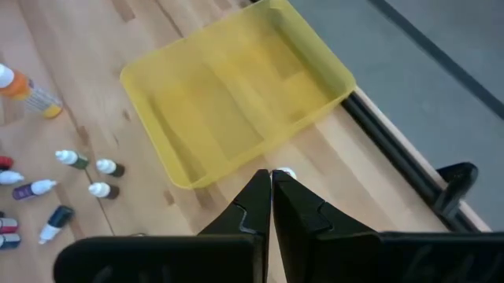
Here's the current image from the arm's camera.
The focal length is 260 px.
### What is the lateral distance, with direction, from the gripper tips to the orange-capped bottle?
left by 30.1 cm

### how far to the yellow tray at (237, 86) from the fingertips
~30.5 cm

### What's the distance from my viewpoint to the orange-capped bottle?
~31.8 cm

